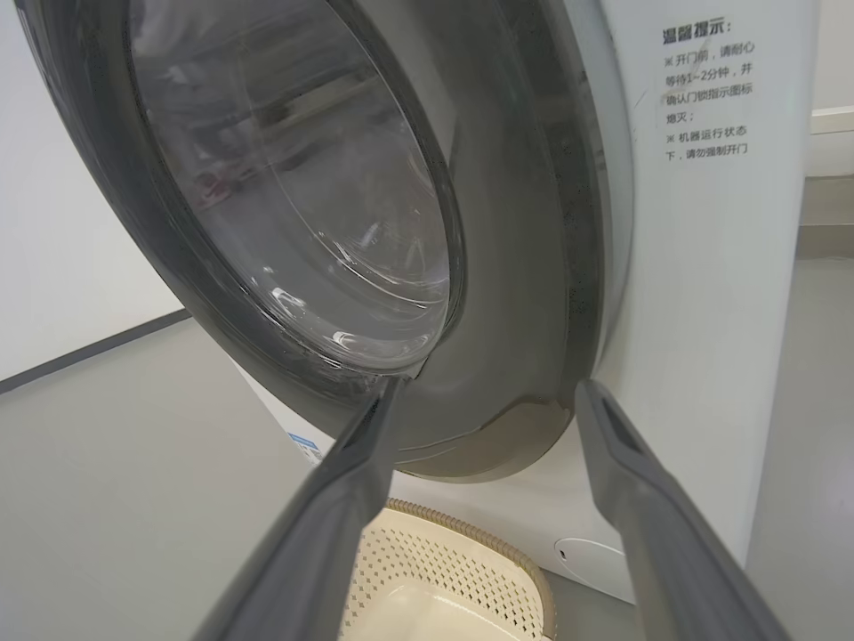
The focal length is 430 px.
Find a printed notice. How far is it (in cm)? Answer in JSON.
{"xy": [709, 78], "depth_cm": 15.1}
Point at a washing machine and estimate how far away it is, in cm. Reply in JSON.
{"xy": [455, 194], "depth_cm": 18.2}
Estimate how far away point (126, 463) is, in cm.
88.3
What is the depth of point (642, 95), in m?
0.165
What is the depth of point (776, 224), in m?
0.168
